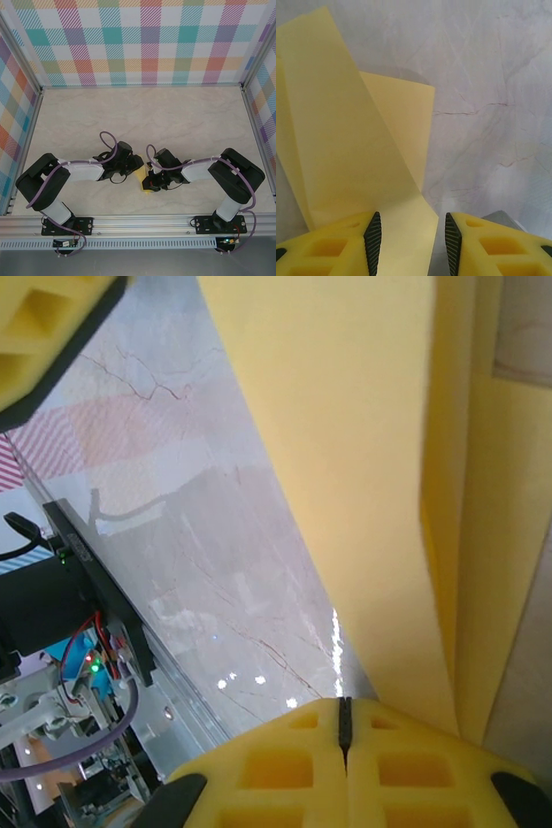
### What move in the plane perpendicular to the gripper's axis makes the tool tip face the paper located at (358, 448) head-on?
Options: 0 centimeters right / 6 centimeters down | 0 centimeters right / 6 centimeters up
0 centimeters right / 6 centimeters up

